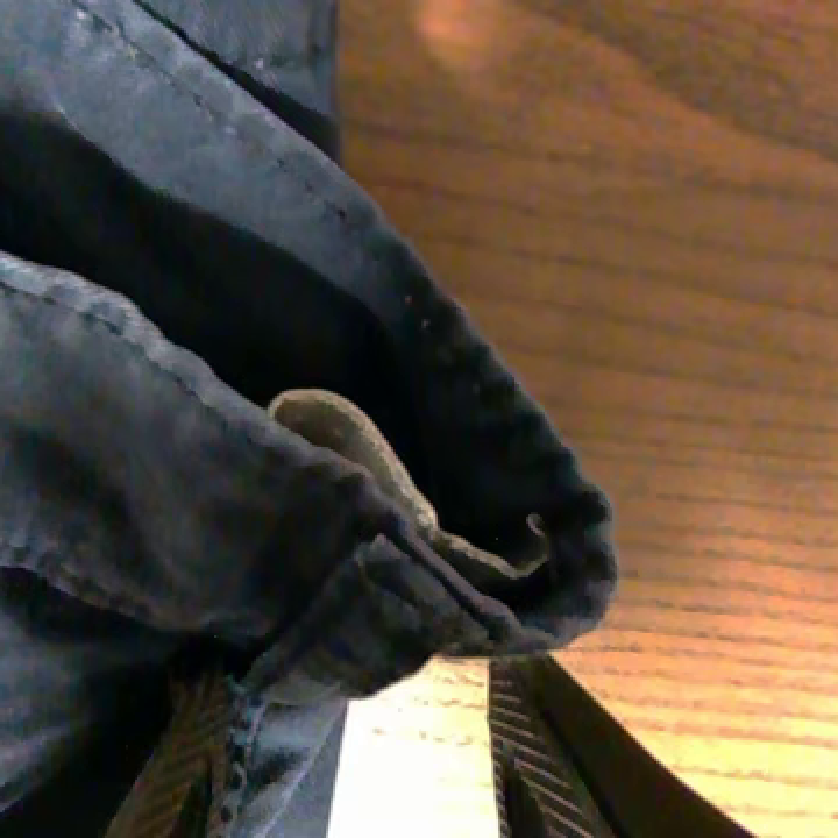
Centering the claw on the garment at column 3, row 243 means moving it 4.0cm left and 5.3cm up.
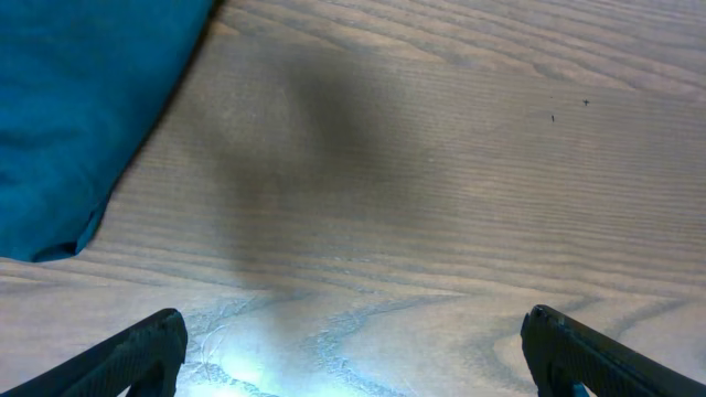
Centering the claw on the navy cloth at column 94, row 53 means moving it 14.8cm left and 5.8cm up.
